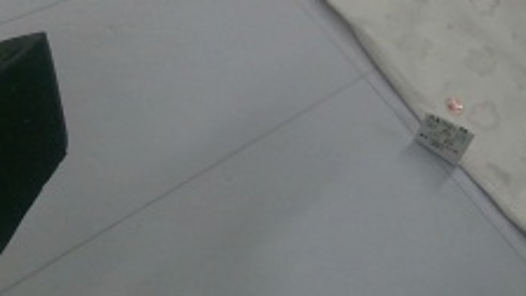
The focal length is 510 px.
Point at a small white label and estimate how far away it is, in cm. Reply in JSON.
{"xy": [447, 137], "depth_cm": 19.8}
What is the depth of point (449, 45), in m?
0.240
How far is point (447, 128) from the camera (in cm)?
19.5
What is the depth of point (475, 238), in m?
0.193
